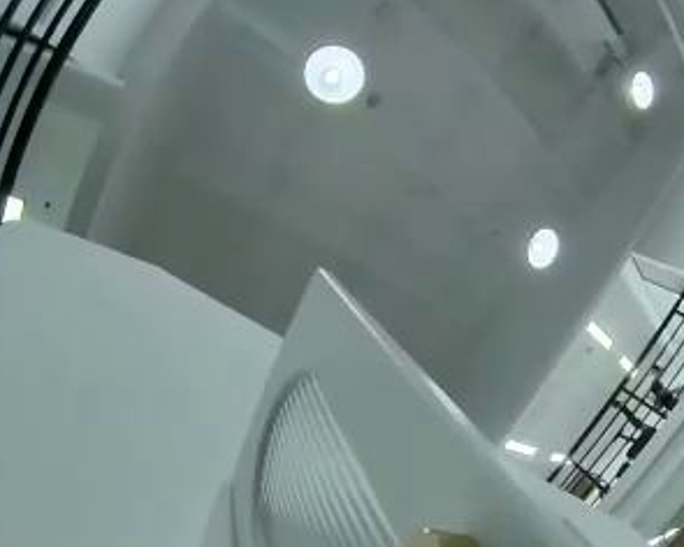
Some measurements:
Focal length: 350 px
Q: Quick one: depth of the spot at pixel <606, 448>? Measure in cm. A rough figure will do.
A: 356 cm
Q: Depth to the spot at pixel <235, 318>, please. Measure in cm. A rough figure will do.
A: 194 cm
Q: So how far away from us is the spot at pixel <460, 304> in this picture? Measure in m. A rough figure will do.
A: 5.20 m
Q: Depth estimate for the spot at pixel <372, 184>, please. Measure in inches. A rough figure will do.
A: 186 in
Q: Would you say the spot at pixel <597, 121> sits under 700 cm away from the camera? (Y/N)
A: Y
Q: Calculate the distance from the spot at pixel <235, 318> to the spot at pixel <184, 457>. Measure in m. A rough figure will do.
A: 1.19 m
